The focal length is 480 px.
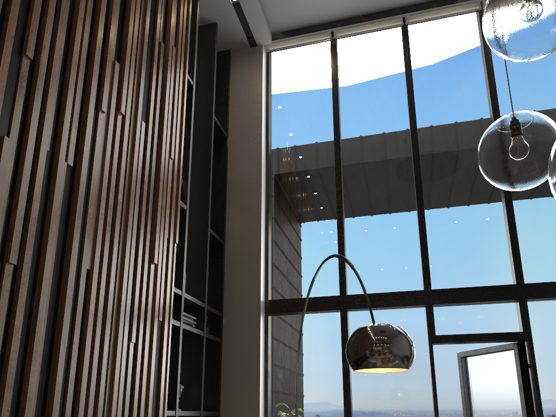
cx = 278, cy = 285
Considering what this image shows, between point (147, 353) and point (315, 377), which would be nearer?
point (147, 353)

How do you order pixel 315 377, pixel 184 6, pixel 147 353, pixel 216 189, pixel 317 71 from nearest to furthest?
pixel 147 353 → pixel 184 6 → pixel 315 377 → pixel 216 189 → pixel 317 71

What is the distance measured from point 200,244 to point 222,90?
7.29 ft

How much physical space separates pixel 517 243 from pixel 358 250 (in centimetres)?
156

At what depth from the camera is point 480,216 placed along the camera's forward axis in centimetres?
496

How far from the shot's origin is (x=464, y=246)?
4.92 m

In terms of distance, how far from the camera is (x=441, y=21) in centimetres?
566

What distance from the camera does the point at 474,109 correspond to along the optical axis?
5272mm

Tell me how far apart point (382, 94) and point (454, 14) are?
3.89ft

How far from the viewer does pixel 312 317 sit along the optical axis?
5139mm

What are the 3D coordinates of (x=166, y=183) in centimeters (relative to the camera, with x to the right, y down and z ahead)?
(-86, -79, 366)

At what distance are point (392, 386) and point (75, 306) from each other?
3247 millimetres

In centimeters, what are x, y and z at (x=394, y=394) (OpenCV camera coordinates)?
(116, 108, 473)

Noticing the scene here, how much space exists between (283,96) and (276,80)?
0.27 m

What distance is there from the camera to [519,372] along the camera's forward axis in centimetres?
446

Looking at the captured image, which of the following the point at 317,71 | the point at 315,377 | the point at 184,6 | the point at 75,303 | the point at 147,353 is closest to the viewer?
the point at 75,303

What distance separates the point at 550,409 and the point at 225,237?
12.0ft

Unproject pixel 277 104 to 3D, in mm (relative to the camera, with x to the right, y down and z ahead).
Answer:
(-3, -2274, 5960)

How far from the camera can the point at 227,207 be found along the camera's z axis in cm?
546

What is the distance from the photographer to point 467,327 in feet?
15.4

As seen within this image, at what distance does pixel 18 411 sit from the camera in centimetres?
216

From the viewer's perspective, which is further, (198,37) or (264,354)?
(198,37)
